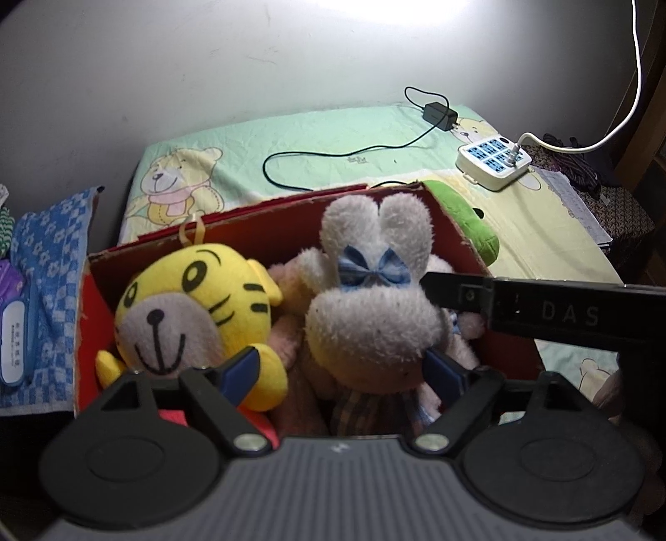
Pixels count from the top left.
The photo places the spot at pixel (328,147) at a depth of 51 cm.
Measured from the camera, the farther of the spot at pixel (262,122) and the spot at pixel (134,322) is the spot at pixel (262,122).
Of the spot at pixel (411,276) and the spot at pixel (202,78), the more distant from the viewpoint is the spot at pixel (202,78).
Comparing the spot at pixel (152,137) with the spot at pixel (228,445), the object at greater depth is the spot at pixel (152,137).
Taking depth into account, the spot at pixel (202,78) and the spot at pixel (411,276) are 56 cm apart.
The estimated distance from the spot at pixel (228,445) to the spot at pixel (328,147) is 52 cm.
